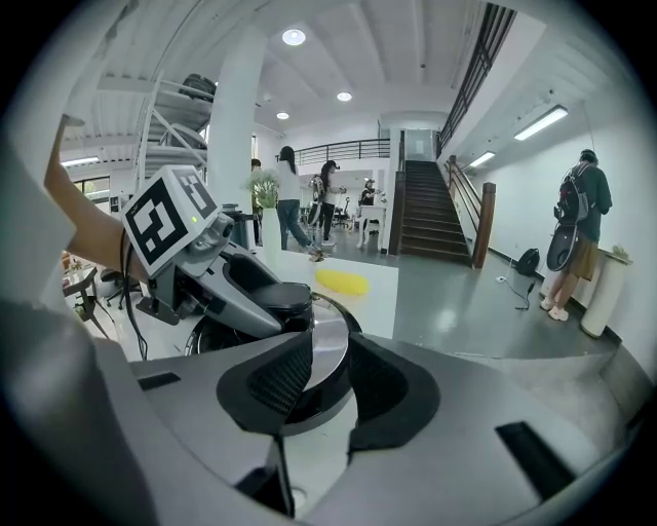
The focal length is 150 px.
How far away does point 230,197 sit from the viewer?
0.921 metres

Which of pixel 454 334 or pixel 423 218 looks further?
pixel 423 218

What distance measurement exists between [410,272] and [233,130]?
87.51 inches

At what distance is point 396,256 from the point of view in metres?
2.371

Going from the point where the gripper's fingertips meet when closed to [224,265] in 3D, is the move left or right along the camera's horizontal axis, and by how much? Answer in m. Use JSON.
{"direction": "left", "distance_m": 0.106}

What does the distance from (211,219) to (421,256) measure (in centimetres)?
271.9

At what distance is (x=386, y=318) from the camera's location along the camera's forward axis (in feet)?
0.974

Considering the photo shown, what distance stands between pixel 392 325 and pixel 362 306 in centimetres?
8.1

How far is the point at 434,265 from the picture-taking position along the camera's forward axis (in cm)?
197.7

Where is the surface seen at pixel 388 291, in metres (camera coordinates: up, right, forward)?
(-0.093, 0.159, 0.406)

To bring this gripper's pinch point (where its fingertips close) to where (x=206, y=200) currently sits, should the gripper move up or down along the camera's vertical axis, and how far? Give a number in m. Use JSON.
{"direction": "up", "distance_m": 0.110}

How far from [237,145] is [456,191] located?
453.8 centimetres

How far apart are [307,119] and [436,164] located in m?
6.022

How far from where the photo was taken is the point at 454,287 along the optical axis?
142.0 cm

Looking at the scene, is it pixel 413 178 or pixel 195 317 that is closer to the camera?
pixel 195 317

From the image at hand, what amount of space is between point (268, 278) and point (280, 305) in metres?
0.062

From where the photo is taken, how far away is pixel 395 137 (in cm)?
193.1

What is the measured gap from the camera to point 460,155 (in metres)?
2.851

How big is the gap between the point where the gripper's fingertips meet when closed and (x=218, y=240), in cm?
13.6

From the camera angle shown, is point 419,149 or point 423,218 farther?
point 419,149

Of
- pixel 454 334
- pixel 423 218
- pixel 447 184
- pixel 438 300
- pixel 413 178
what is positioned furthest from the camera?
pixel 413 178

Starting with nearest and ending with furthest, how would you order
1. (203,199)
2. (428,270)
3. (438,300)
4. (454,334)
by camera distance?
(203,199) → (454,334) → (438,300) → (428,270)

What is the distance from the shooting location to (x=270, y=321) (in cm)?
14.1

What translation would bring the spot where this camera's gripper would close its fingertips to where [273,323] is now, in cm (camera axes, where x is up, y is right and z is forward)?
(-1.2, -4.9, 3.5)

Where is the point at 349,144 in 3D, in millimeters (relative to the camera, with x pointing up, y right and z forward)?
(4924, 819, 5883)

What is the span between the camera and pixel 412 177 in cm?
412.6

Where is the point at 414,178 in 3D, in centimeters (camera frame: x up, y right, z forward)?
(237.3, 250.5, 404.7)
